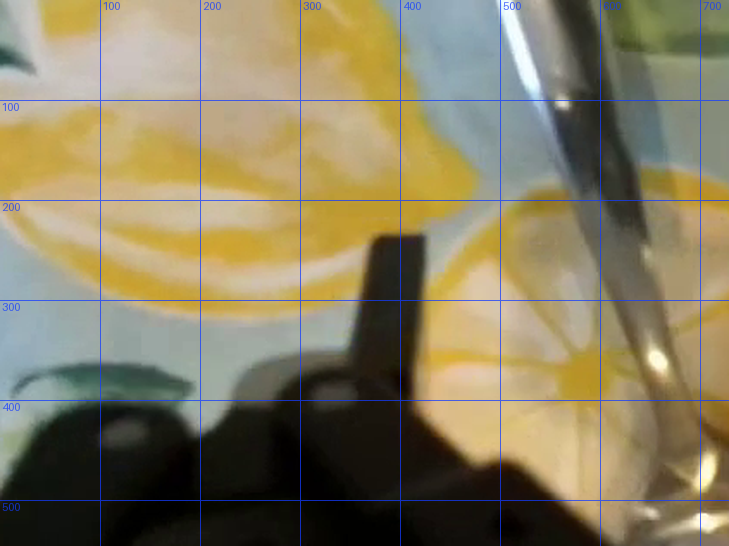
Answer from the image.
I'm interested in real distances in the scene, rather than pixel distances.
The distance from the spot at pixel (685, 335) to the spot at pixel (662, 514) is 1.3 inches.
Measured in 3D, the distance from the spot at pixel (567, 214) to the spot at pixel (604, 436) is 1.6 inches.
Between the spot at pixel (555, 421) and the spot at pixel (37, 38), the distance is 4.2 inches.
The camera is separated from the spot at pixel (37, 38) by 8.1 inches.
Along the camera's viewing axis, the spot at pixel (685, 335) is 8.0 inches out.
